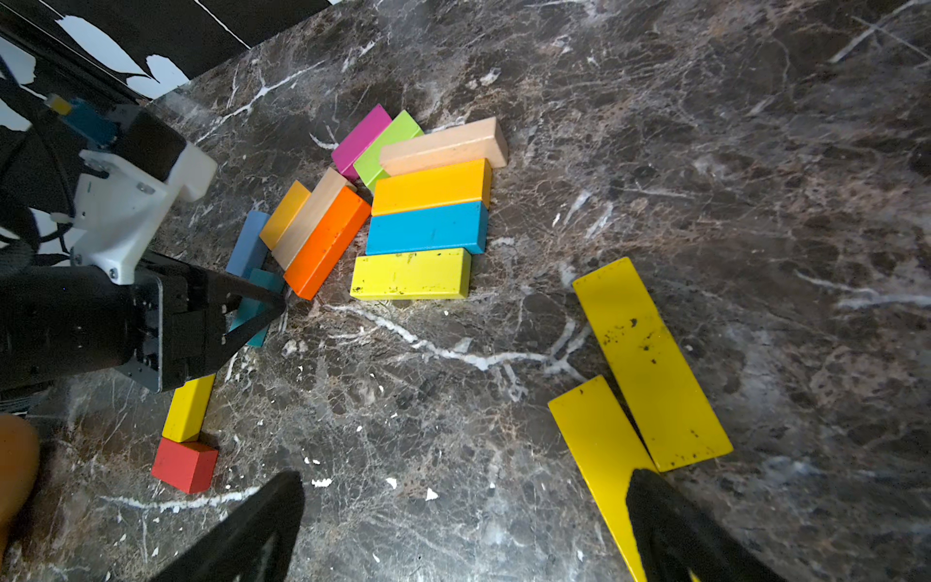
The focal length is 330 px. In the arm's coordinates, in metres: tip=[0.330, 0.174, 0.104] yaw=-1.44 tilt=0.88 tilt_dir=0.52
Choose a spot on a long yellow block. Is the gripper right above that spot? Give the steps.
Long yellow block: pixel (683, 433)
Going straight down, the gripper lands at: (535, 456)
Gap right in the image ≈ 0.067 m
Gap up in the image ≈ 0.013 m
Image right, in the arm's axes = (cos(yaw), sin(yaw)) = (cos(-1.44), sin(-1.44)) = (0.130, -0.991)
Image up, in the arm's axes = (-sin(yaw), cos(yaw)) = (0.991, 0.130)
Move = gap right × image right + gap up × image up = 0.067 × (0.130, -0.991) + 0.013 × (0.991, 0.130) = (0.022, -0.065) m
Target = tip + move = (0.330, 0.174) + (0.022, -0.065) = (0.352, 0.109) m
Distance to move = √(0.022² + (-0.065)²) = 0.069 m
Lined up (within 0.02 m)? 0.069 ≥ 0.02, so no
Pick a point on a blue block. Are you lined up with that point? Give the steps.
Blue block: pixel (447, 227)
Going straight down, the gripper lands at: (535, 456)
Gap right in the image ≈ -0.045 m
Gap up in the image ≈ 0.130 m
Image right, in the arm's axes = (cos(yaw), sin(yaw)) = (cos(-1.44), sin(-1.44)) = (0.130, -0.991)
Image up, in the arm's axes = (-sin(yaw), cos(yaw)) = (0.991, 0.130)
Move = gap right × image right + gap up × image up = -0.045 × (0.130, -0.991) + 0.130 × (0.991, 0.130) = (0.123, 0.061) m
Target = tip + move = (0.330, 0.174) + (0.123, 0.061) = (0.453, 0.235) m
Distance to move = √(0.123² + 0.061²) = 0.137 m
Lined up (within 0.02 m)? 0.137 ≥ 0.02, so no
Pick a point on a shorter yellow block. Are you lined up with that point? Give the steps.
Shorter yellow block: pixel (189, 401)
Going straight down, the gripper lands at: (535, 456)
Gap right in the image ≈ -0.296 m
Gap up in the image ≈ 0.030 m
Image right, in the arm's axes = (cos(yaw), sin(yaw)) = (cos(-1.44), sin(-1.44)) = (0.130, -0.991)
Image up, in the arm's axes = (-sin(yaw), cos(yaw)) = (0.991, 0.130)
Move = gap right × image right + gap up × image up = -0.296 × (0.130, -0.991) + 0.030 × (0.991, 0.130) = (-0.009, 0.297) m
Target = tip + move = (0.330, 0.174) + (-0.009, 0.297) = (0.321, 0.471) m
Distance to move = √((-0.009)² + 0.297²) = 0.297 m
Lined up (within 0.02 m)? 0.297 ≥ 0.02, so no
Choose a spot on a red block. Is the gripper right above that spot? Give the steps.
Red block: pixel (185, 461)
Going straight down, the gripper lands at: (535, 456)
Gap right in the image ≈ -0.281 m
Gap up in the image ≈ -0.014 m
Image right, in the arm's axes = (cos(yaw), sin(yaw)) = (cos(-1.44), sin(-1.44)) = (0.130, -0.991)
Image up, in the arm's axes = (-sin(yaw), cos(yaw)) = (0.991, 0.130)
Move = gap right × image right + gap up × image up = -0.281 × (0.130, -0.991) + (-0.014) × (0.991, 0.130) = (-0.050, 0.277) m
Target = tip + move = (0.330, 0.174) + (-0.050, 0.277) = (0.280, 0.451) m
Distance to move = √((-0.050)² + 0.277²) = 0.281 m
Lined up (within 0.02 m)? 0.281 ≥ 0.02, so no
